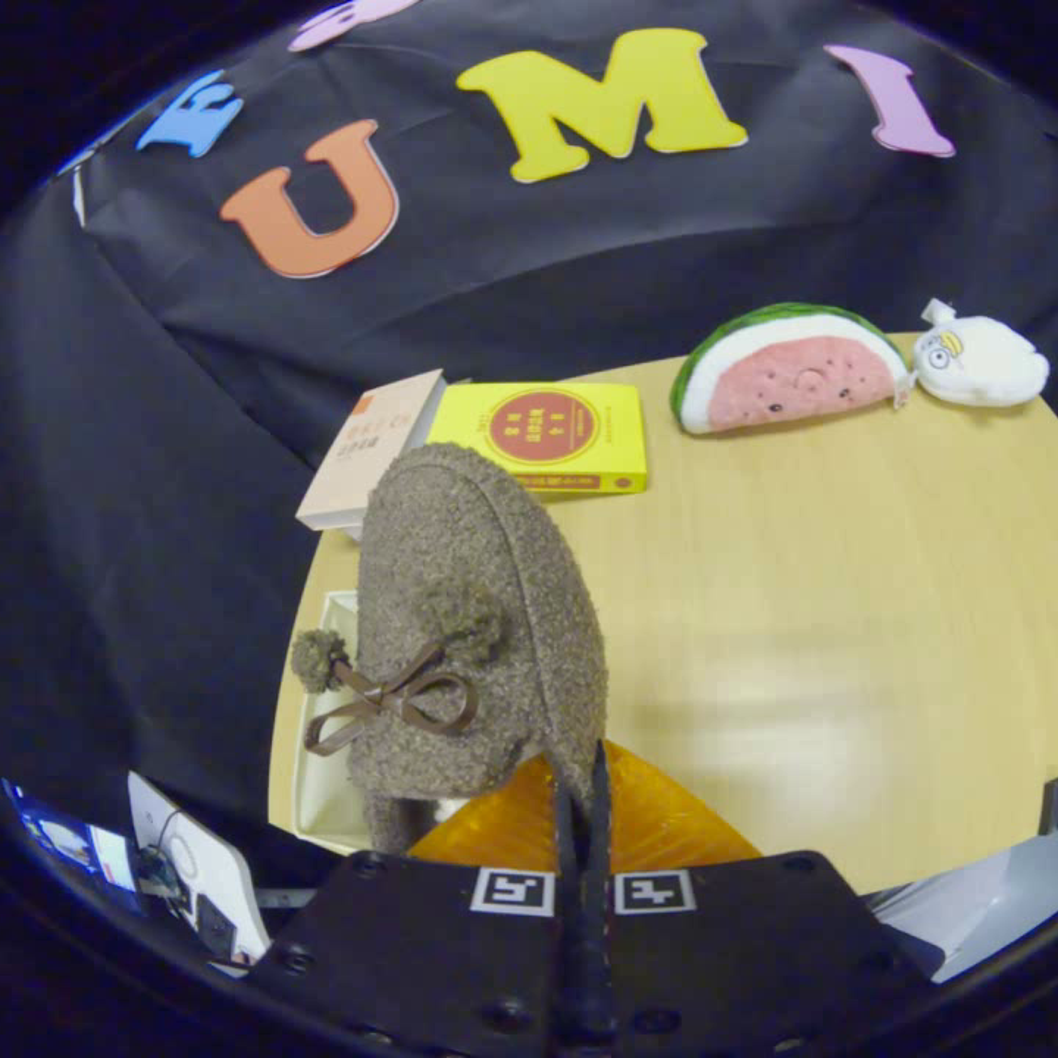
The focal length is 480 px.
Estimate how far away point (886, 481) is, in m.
0.468
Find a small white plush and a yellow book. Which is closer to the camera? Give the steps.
Small white plush: pixel (982, 369), depth ≈ 40.5 cm
Yellow book: pixel (559, 431), depth ≈ 55.3 cm
Compare the depths: 40.5 < 55.3
Closer: small white plush
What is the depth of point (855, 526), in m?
0.451
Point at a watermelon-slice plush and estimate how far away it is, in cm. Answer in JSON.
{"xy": [800, 362], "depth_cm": 46.5}
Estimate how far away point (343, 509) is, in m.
0.520
